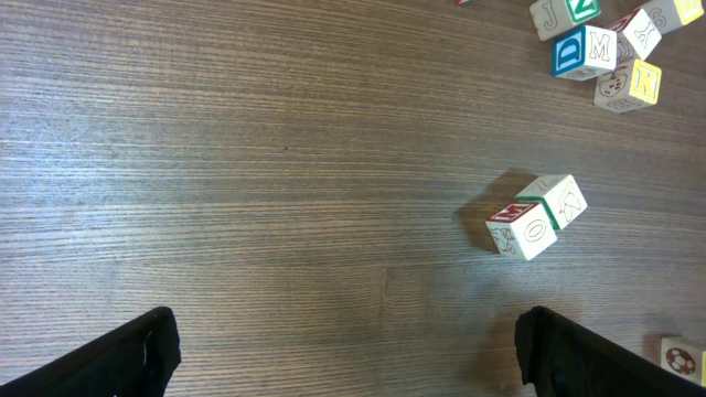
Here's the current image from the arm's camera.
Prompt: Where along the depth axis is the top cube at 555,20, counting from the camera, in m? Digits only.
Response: 0.266

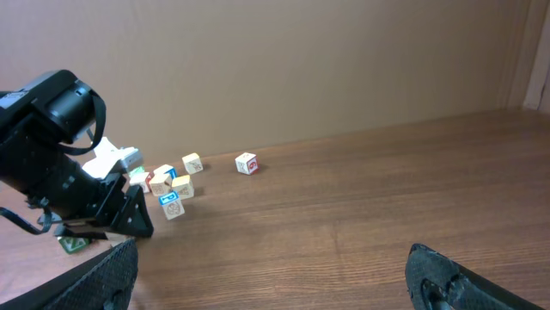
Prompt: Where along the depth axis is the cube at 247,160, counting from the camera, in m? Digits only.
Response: 0.521

